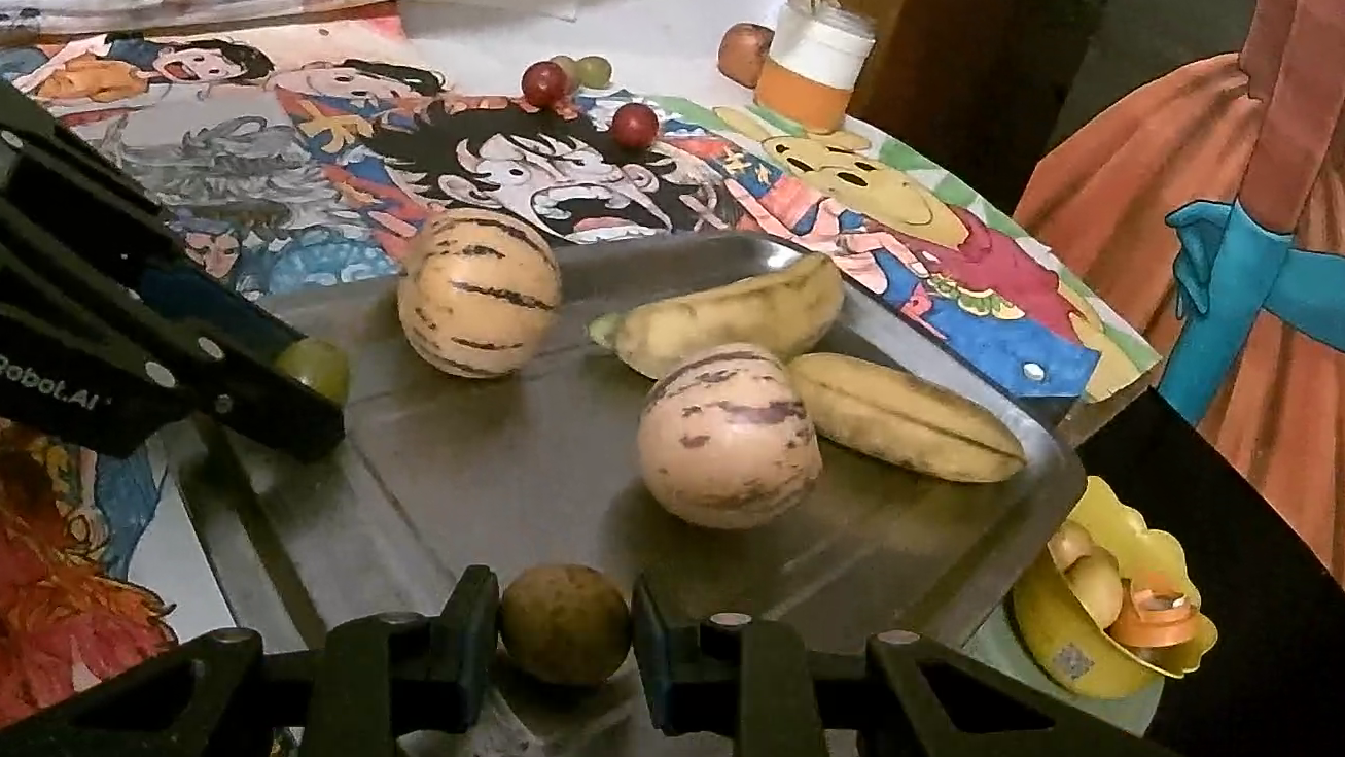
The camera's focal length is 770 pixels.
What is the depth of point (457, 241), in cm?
21.3
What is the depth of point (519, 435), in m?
0.228
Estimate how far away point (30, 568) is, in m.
0.151
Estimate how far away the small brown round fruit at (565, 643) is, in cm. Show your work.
True span ~ 2.4 cm
Opposite edges: (565, 564), (565, 688)
Span in the image = 688 - 564 = 124 px
Depth = focal length * true span / span in the image = 770 * 2.4 / 124 = 14.9 cm
